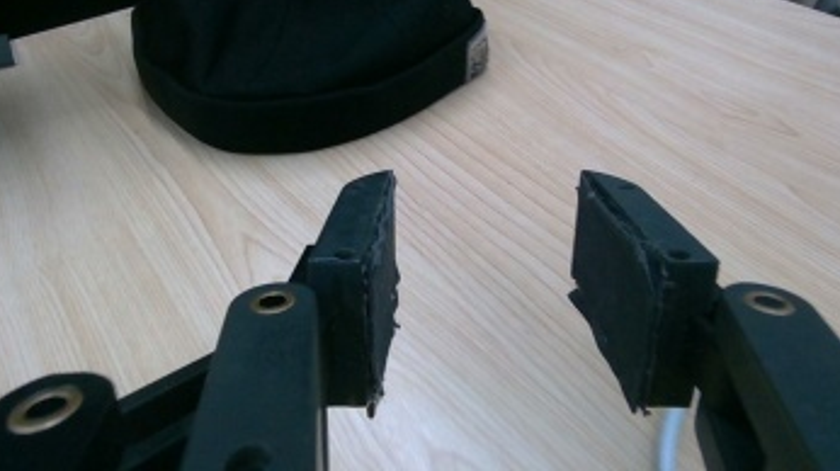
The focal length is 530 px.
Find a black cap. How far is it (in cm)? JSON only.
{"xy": [304, 23], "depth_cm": 28.1}
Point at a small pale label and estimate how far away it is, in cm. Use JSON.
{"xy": [479, 52], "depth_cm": 33.2}
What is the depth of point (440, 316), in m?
0.21
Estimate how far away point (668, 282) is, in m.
0.07
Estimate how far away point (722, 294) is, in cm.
6.9
